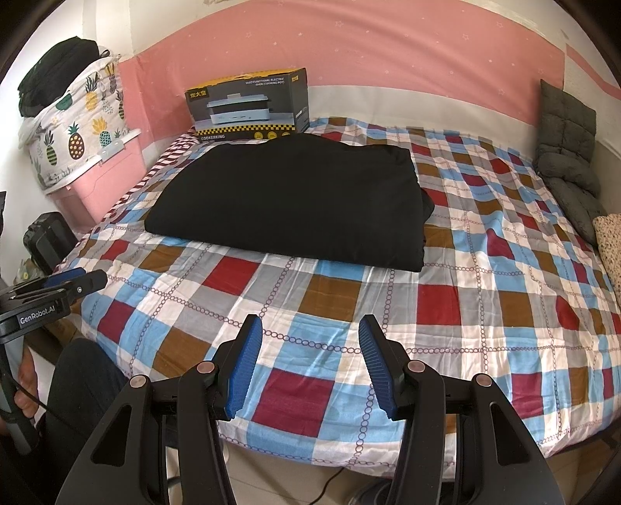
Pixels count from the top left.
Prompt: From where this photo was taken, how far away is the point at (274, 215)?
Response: About 36.2 cm.

